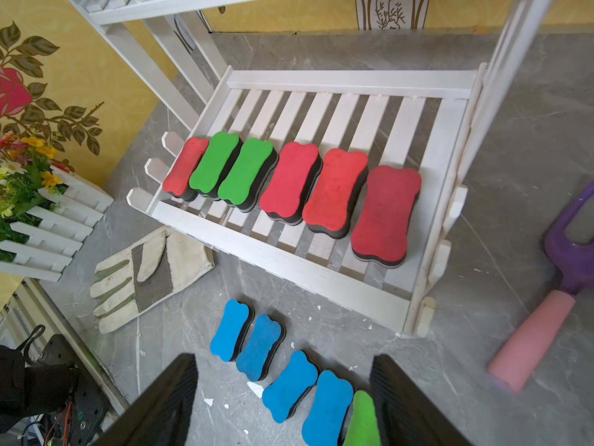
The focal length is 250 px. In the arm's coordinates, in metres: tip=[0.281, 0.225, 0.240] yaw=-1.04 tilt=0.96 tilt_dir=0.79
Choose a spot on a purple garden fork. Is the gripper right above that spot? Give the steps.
Purple garden fork: pixel (566, 254)
Where the gripper would land: (350, 360)
Error right in the image ≈ 0.224 m
Error up in the image ≈ 0.091 m
Image right, in the arm's axes = (cos(yaw), sin(yaw)) = (cos(-1.04), sin(-1.04)) = (0.506, -0.862)
Image up, in the arm's axes = (-sin(yaw), cos(yaw)) = (0.862, 0.506)
Move = error right · image right + error up · image up = 0.224 · (0.506, -0.862) + 0.091 · (0.862, 0.506) = (0.192, -0.147) m
Goal = tip + move = (0.281, 0.225) + (0.192, -0.147) = (0.473, 0.078) m
Distance to move = √(0.192² + (-0.147)²) = 0.242 m
Lined up (within 0.02 m)? 0.242 ≥ 0.02, so no
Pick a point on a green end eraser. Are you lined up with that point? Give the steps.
Green end eraser: pixel (212, 169)
Where the gripper would land: (350, 360)
Error right in the image ≈ -0.106 m
Error up in the image ≈ 0.171 m
Image right, in the arm's axes = (cos(yaw), sin(yaw)) = (cos(-1.04), sin(-1.04)) = (0.506, -0.862)
Image up, in the arm's axes = (-sin(yaw), cos(yaw)) = (0.862, 0.506)
Move = error right · image right + error up · image up = -0.106 · (0.506, -0.862) + 0.171 · (0.862, 0.506) = (0.094, 0.178) m
Goal = tip + move = (0.281, 0.225) + (0.094, 0.178) = (0.375, 0.403) m
Distance to move = √(0.094² + 0.178²) = 0.201 m
Lined up (within 0.02 m)? 0.201 ≥ 0.02, so no
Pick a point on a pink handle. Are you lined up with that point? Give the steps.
Pink handle: pixel (519, 356)
Where the gripper would land: (350, 360)
Error right in the image ≈ 0.154 m
Error up in the image ≈ 0.004 m
Image right, in the arm's axes = (cos(yaw), sin(yaw)) = (cos(-1.04), sin(-1.04)) = (0.506, -0.862)
Image up, in the arm's axes = (-sin(yaw), cos(yaw)) = (0.862, 0.506)
Move = error right · image right + error up · image up = 0.154 · (0.506, -0.862) + 0.004 · (0.862, 0.506) = (0.081, -0.131) m
Goal = tip + move = (0.281, 0.225) + (0.081, -0.131) = (0.362, 0.094) m
Distance to move = √(0.081² + (-0.131)²) = 0.154 m
Lined up (within 0.02 m)? 0.154 ≥ 0.02, so no
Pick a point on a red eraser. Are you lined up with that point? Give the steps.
Red eraser: pixel (378, 240)
Where the gripper would land: (350, 360)
Error right in the image ≈ 0.046 m
Error up in the image ≈ 0.075 m
Image right, in the arm's axes = (cos(yaw), sin(yaw)) = (cos(-1.04), sin(-1.04)) = (0.506, -0.862)
Image up, in the arm's axes = (-sin(yaw), cos(yaw)) = (0.862, 0.506)
Move = error right · image right + error up · image up = 0.046 · (0.506, -0.862) + 0.075 · (0.862, 0.506) = (0.088, -0.002) m
Goal = tip + move = (0.281, 0.225) + (0.088, -0.002) = (0.369, 0.223) m
Distance to move = √(0.088² + (-0.002)²) = 0.088 m
Lined up (within 0.02 m)? 0.088 ≥ 0.02, so no
